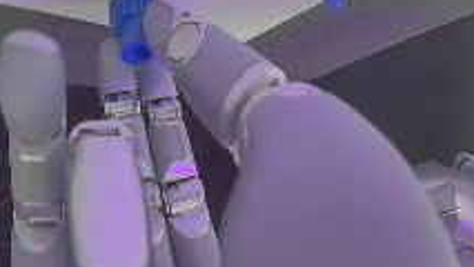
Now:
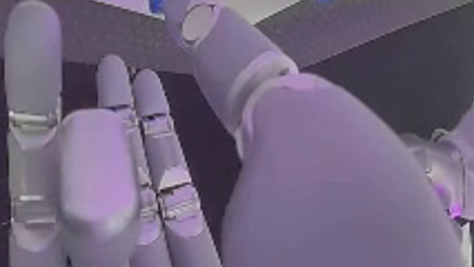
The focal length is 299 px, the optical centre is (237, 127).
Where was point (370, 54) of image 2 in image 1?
[378, 65]
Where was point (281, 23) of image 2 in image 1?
[282, 35]
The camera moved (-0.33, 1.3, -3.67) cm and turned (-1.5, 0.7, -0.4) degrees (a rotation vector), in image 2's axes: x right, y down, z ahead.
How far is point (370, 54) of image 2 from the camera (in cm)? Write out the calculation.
In image 1: (378, 65)
Lens distortion: too large to triangulate
Depth by eye ~ 70.8 cm
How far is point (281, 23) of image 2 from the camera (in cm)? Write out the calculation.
In image 1: (282, 35)
Lens distortion: too large to triangulate
Depth by eye ~ 35.3 cm
